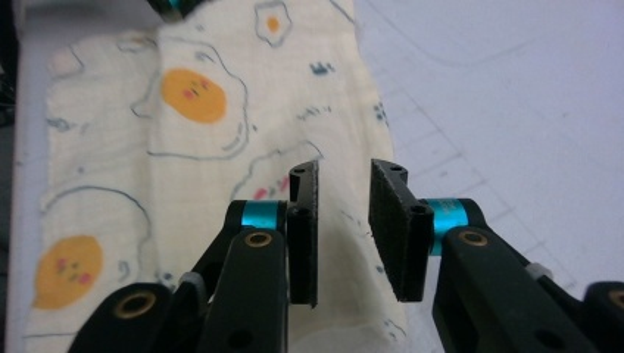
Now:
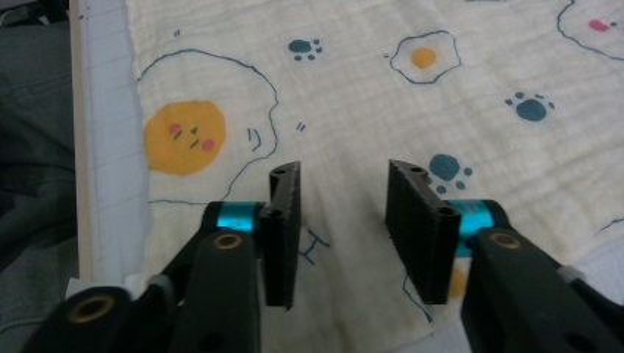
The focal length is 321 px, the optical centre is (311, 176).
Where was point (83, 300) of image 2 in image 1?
on the gripper
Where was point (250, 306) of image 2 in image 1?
on the gripper
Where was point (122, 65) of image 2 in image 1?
[39, 206]
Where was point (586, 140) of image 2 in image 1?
hidden
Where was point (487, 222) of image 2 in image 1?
on the gripper
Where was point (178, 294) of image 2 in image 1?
on the gripper
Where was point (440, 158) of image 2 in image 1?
hidden
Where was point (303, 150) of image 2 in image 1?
hidden
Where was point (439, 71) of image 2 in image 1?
hidden
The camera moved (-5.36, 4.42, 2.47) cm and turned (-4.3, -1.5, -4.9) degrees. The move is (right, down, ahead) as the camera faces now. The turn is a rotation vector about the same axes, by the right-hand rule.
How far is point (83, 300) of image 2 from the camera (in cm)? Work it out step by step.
Match in image 1: it moves with the camera, so can't triangulate
Estimated depth ≈ 5.4 cm
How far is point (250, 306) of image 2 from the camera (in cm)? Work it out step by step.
Match in image 1: it moves with the camera, so can't triangulate
Estimated depth ≈ 5.1 cm
